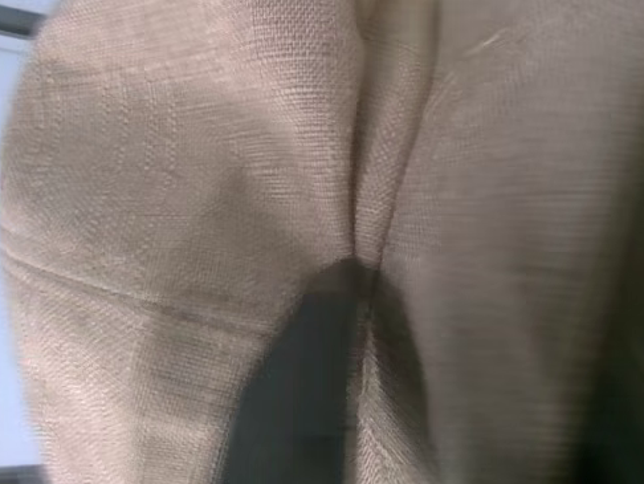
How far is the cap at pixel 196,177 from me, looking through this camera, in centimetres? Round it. About 11 cm.
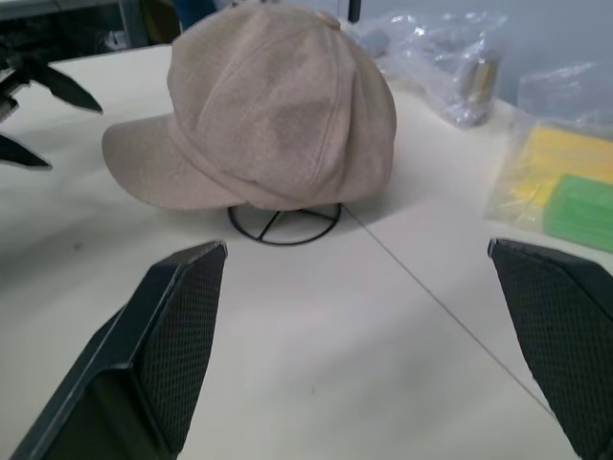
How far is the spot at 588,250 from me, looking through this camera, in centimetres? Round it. About 39 cm.
